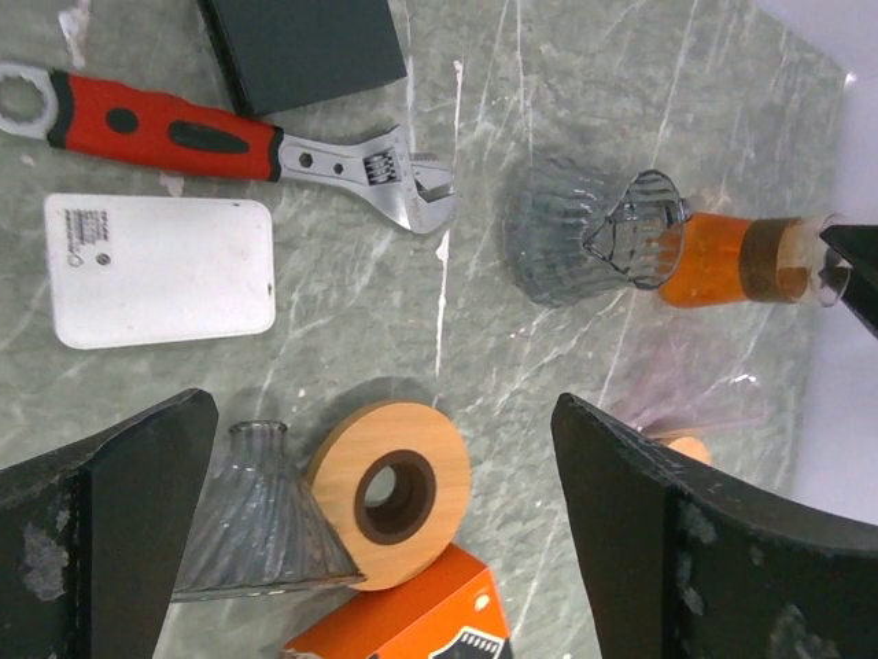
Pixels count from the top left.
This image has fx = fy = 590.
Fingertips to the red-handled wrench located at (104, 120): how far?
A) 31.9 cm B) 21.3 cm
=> B
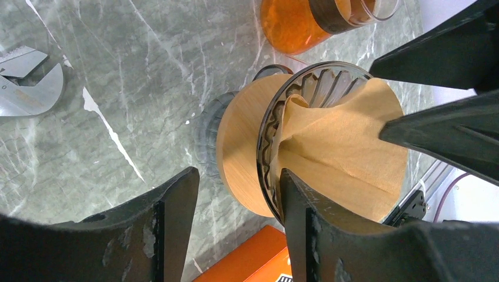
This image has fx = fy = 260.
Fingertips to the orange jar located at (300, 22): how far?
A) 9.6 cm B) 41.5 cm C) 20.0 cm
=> C
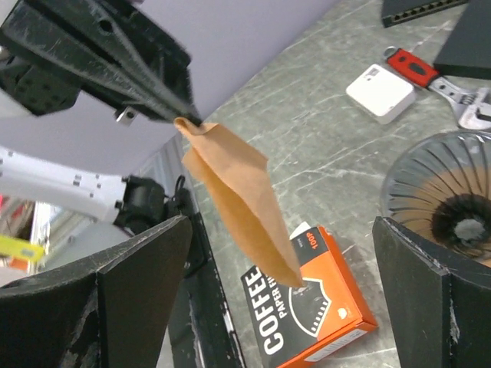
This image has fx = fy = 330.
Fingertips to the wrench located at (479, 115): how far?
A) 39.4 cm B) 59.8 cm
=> A
